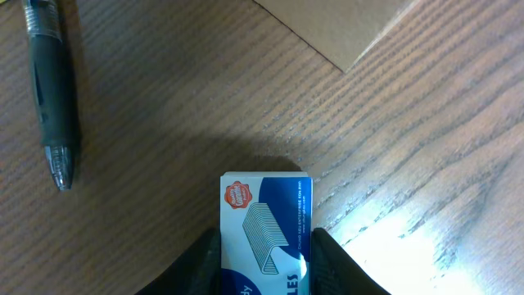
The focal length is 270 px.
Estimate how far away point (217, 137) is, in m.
0.10
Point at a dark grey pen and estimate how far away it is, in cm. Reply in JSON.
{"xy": [50, 64], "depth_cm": 9.8}
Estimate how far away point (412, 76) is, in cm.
10.2
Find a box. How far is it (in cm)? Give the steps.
Location: (264, 197)
Opposite edges: (221, 233), (310, 233)
Apparent size = 310 - 221 = 89 px
Physical size ≈ 2.8 cm
Distance from the camera = focal length × physical size / apparent size = 270 × 2.8 / 89 = 8.5 cm
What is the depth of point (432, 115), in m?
0.10
